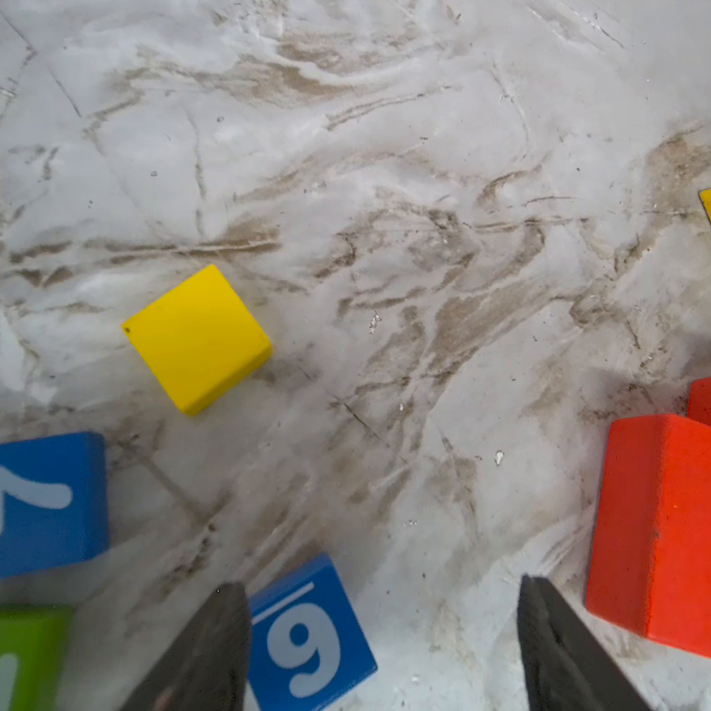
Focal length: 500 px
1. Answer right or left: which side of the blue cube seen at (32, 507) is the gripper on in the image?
right
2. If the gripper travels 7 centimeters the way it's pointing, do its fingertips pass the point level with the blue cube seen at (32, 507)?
yes
